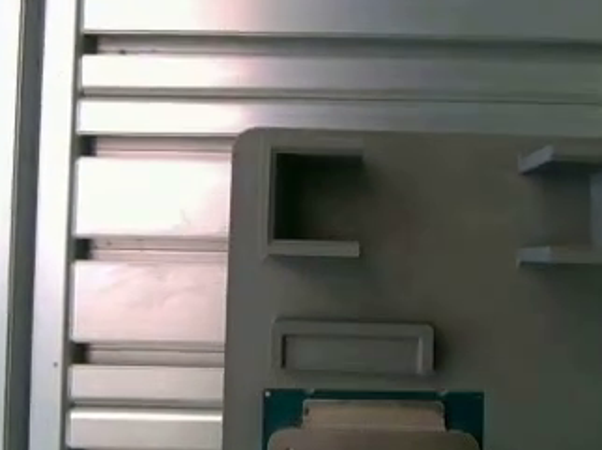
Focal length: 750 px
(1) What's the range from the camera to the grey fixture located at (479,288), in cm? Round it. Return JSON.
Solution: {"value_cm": 28}
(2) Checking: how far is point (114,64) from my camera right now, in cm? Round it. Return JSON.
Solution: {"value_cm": 29}
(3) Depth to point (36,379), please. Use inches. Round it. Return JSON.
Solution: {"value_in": 11}
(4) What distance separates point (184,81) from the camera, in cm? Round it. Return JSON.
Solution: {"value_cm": 29}
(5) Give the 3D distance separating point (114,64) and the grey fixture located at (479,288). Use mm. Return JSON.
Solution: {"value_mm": 164}
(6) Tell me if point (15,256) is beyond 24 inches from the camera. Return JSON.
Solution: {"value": false}
